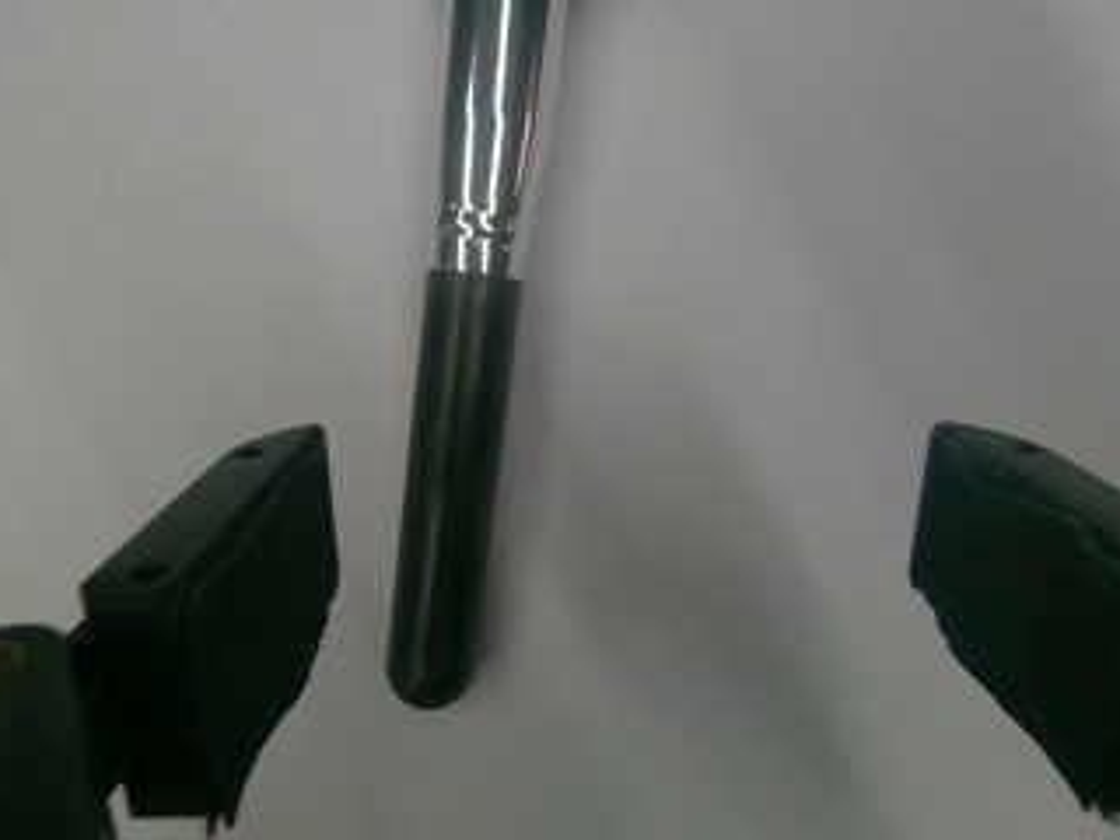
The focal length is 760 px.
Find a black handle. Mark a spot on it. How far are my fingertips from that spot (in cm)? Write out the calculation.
Where the fingertips would meet: at (615, 464), depth ~ 11.2 cm
Black handle: at (470, 306), depth ~ 13.1 cm
Ahead = object depth - fingertip depth = 13.1 - 11.2 = 1.9 cm
Right of the fingertips ~ -2.3 cm
Down from the fingertips ~ -2.6 cm
Straight-line distance = sqrt(ahead**2 + right**2 + down**2) = sqrt(1.9**2 + (-2.3)**2 + (-2.6)**2) = 4.0 cm
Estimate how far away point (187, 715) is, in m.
0.063
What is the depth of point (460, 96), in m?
0.129
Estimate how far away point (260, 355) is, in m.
0.151
